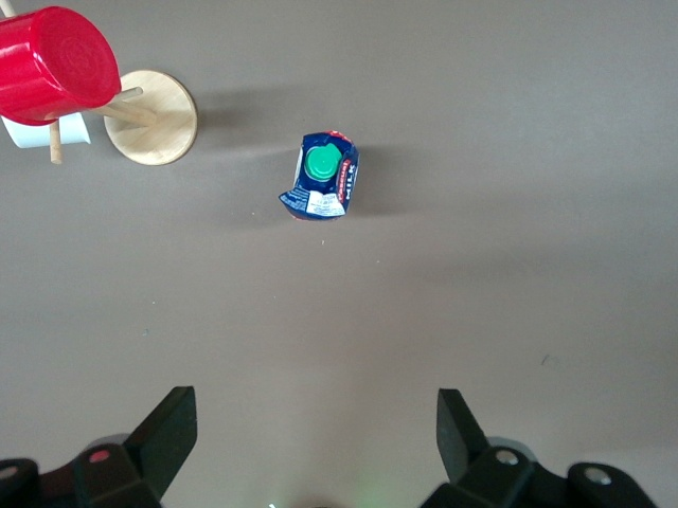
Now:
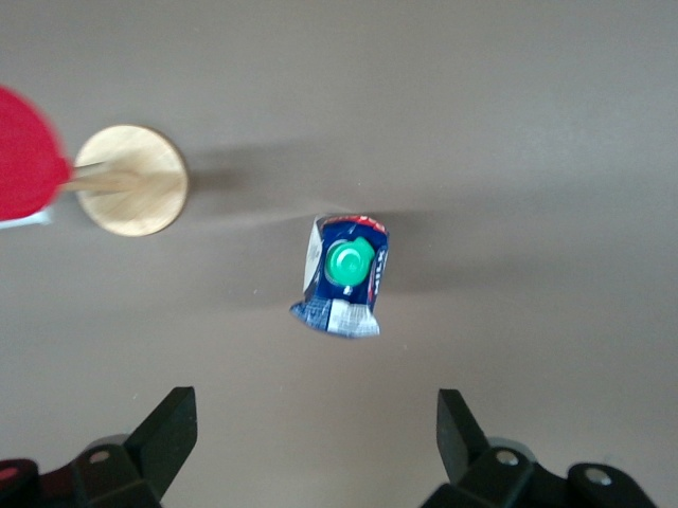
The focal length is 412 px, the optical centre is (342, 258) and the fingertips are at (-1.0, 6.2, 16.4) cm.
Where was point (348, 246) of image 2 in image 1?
[321, 149]
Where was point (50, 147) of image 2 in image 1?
[113, 60]
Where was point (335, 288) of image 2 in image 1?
[312, 181]
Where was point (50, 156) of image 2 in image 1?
[113, 66]
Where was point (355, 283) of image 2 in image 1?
[327, 177]
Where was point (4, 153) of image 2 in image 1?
[85, 59]
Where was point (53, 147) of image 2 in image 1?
[114, 63]
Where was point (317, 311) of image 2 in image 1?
[298, 199]
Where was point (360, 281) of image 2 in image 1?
[331, 176]
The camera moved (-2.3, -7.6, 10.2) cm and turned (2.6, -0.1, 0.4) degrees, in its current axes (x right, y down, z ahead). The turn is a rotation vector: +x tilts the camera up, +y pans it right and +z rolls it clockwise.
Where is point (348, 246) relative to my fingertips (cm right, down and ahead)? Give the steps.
In image 1: (321, 149)
Lens distortion: small
With the camera's turn undone = (321, 149) rotated by (-2.6, 0.1, -0.4) degrees = (321, 169)
Parallax in y = 169 - 246 = -77 px
Pixels from centre = 169 - 258 = -89 px
Depth = (focal length * move down - pixels from centre * move ahead) / parallax = (412 * (-7.6) - (-89) * 10.2) / (-77) = (-3131.2 - (-907.8)) / (-77) = -2223.4 / (-77) = 28.9 cm
Right of the camera = (x - centre x) * depth / focal length = (348 - 342) * 28.9 / 412 = 0.4 cm
Down from the camera = (y - centre y) * depth / focal length = (246 - 258) * 28.9 / 412 = -0.8 cm
Offset = (right, down, depth) - fingertips = (0.4, -0.8, 28.9) - (-1.0, 6.2, 16.4) = (1.4, -7.0, 12.5) cm
If I closed now, would that point be between the fingertips? no
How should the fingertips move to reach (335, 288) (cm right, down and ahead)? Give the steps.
In image 1: (312, 181)
Lens distortion: small
With the camera's turn undone = (312, 181) rotated by (-2.6, 0.1, -0.4) degrees = (312, 200)
Parallax in y = 200 - 288 = -88 px
Pixels from centre = 200 - 258 = -58 px
Depth = (focal length * move down - pixels from centre * move ahead) / parallax = (412 * (-7.6) - (-58) * 10.2) / (-88) = (-3131.2 - (-591.6)) / (-88) = -2539.6 / (-88) = 28.9 cm
Right of the camera = (x - centre x) * depth / focal length = (335 - 342) * 28.9 / 412 = -0.5 cm
Down from the camera = (y - centre y) * depth / focal length = (288 - 258) * 28.9 / 412 = 2.1 cm
Offset = (right, down, depth) - fingertips = (-0.5, 2.1, 28.9) - (-1.0, 6.2, 16.4) = (0.5, -4.1, 12.5) cm
If I closed now, would that point be between the fingertips? no
